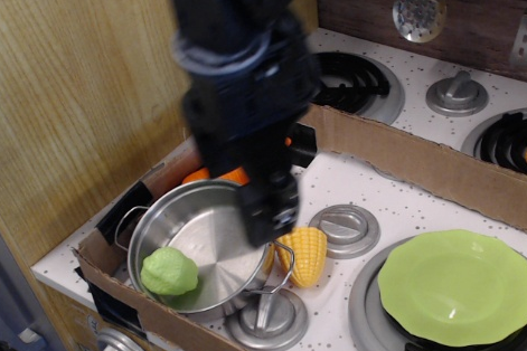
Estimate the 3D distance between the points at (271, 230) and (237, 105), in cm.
7.7
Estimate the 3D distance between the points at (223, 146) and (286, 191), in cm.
7.7
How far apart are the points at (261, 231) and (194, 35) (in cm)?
11.0
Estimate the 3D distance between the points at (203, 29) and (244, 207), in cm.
8.4
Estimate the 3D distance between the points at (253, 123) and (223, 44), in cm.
5.0
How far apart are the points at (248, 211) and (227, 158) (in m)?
0.08
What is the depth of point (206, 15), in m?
0.26
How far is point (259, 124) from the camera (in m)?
0.31
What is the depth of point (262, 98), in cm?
30.3
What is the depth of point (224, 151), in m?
0.38
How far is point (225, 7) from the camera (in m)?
0.25
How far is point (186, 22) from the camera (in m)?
0.27
